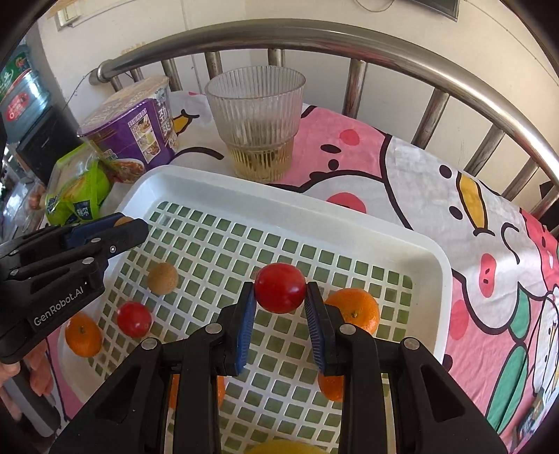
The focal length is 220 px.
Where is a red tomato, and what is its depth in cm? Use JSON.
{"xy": [280, 292], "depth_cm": 10.7}
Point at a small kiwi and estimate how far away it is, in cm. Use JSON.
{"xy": [161, 278], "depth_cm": 14.5}
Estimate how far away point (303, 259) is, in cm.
17.2
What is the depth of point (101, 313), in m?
0.15
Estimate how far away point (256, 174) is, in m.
0.21
